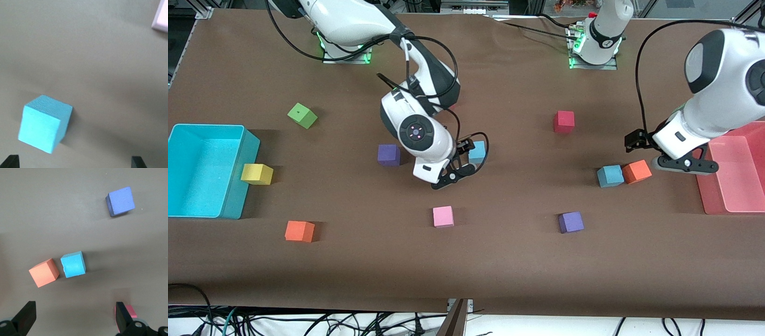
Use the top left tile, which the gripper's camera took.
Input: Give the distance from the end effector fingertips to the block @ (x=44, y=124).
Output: The block @ (x=44, y=124) lies roughly 5.3 inches from the fingertips.
